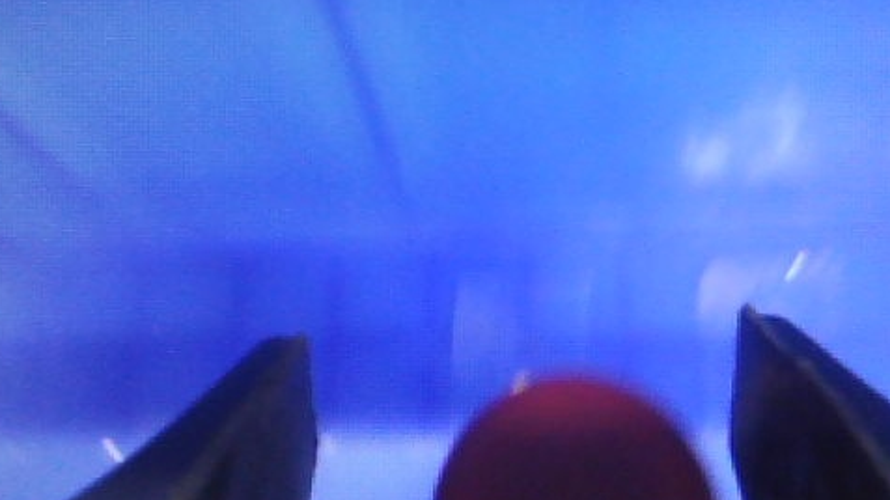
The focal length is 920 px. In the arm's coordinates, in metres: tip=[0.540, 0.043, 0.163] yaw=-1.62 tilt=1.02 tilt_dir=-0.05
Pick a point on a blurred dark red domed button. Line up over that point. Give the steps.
Blurred dark red domed button: at (579, 497)
Spot straight below the gripper: (527, 435)
Gap right in the image ≈ 0.006 m
Gap up in the image ≈ -0.008 m
Image right, in the arm's axes = (cos(yaw), sin(yaw)) = (cos(-1.62), sin(-1.62)) = (-0.049, -0.999)
Image up, in the arm's axes = (-sin(yaw), cos(yaw)) = (0.999, -0.049)
Move = gap right · image right + gap up · image up = 0.006 · (-0.049, -0.999) + (-0.008) · (0.999, -0.049) = (-0.008, -0.006) m
Goal = tip + move = (0.540, 0.043) + (-0.008, -0.006) = (0.532, 0.037) m
Length of the move = √((-0.008)² + (-0.006)²) = 0.010 m
Lined up to begin with (within 0.02 m)? 0.010 < 0.02, so yes
